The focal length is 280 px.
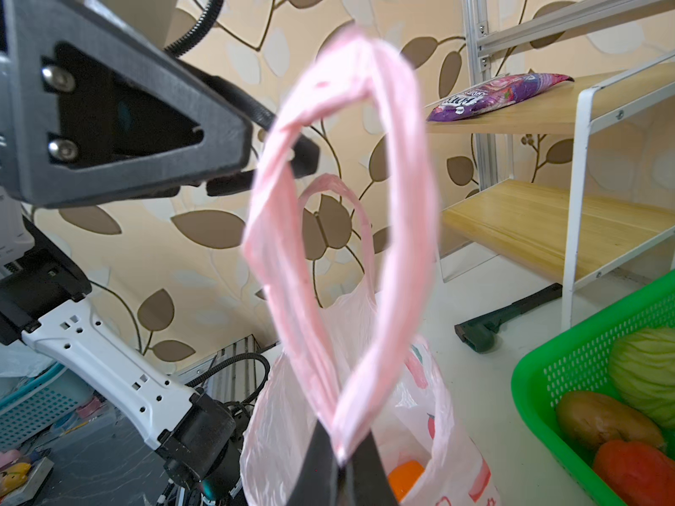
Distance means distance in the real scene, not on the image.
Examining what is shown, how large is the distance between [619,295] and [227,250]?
0.750m

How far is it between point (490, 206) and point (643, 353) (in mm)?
300

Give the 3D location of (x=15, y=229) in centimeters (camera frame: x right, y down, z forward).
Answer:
(-32.7, -2.2, 29.3)

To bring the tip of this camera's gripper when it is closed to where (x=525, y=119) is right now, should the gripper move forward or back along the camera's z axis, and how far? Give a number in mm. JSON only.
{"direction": "forward", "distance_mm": 223}

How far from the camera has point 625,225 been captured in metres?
0.376

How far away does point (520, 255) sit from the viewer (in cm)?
39.7

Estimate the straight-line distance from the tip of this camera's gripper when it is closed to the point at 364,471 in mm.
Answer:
34

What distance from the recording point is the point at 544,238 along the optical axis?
40.9cm

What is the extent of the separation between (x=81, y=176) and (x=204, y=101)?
5.0 cm

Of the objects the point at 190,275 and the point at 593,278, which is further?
the point at 190,275

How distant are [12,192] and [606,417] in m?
0.485

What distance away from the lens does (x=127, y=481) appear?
0.496 meters

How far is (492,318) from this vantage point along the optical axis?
505 millimetres

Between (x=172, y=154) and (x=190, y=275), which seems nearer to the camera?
(x=172, y=154)

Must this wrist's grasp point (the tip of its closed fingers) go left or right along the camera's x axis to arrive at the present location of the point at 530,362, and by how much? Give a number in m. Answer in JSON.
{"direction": "right", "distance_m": 0.231}

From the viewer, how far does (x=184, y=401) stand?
369 mm

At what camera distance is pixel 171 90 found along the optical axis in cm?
9.2

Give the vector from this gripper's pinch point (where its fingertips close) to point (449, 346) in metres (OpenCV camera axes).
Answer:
(0.201, 0.109, 0.417)

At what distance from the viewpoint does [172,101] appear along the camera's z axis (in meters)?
0.093

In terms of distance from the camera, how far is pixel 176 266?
2.028 ft

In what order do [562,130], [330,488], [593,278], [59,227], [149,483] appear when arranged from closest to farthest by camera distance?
[330,488] → [562,130] → [593,278] → [149,483] → [59,227]

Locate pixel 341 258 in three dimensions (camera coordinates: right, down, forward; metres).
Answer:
(0.012, 0.012, 0.731)

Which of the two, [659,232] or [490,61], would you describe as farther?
[490,61]

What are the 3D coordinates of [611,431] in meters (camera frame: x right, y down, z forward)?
(0.284, 0.174, 0.294)

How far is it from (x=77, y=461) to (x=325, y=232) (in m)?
0.653

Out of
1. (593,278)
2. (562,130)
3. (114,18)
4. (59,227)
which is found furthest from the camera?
(59,227)

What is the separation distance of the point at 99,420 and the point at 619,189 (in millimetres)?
1134
